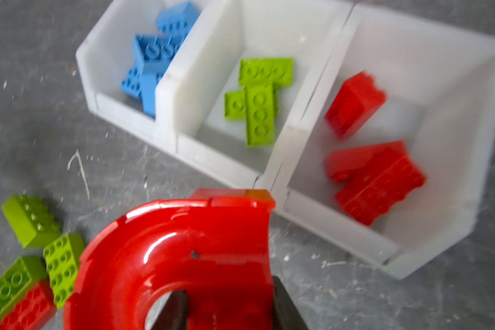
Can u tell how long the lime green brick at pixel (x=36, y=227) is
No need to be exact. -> 7 centimetres
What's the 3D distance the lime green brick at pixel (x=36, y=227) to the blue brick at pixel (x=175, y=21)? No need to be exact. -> 28 centimetres
